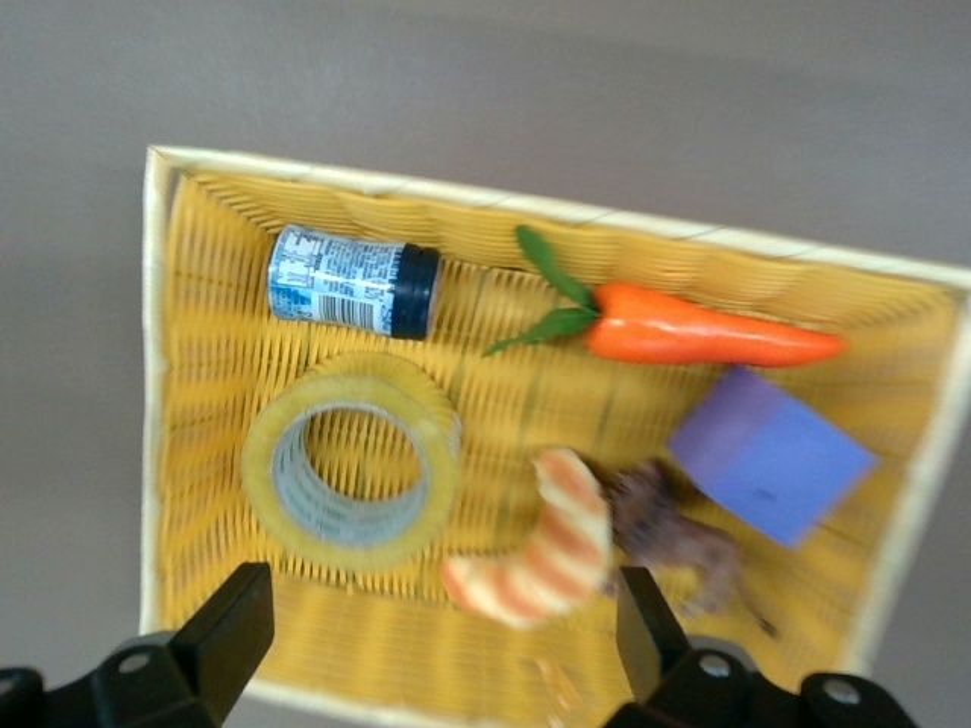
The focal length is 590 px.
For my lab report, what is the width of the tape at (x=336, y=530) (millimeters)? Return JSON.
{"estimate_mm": 118}
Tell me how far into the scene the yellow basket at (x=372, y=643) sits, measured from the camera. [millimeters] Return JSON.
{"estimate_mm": 336}
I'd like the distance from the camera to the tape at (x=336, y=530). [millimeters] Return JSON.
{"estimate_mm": 327}
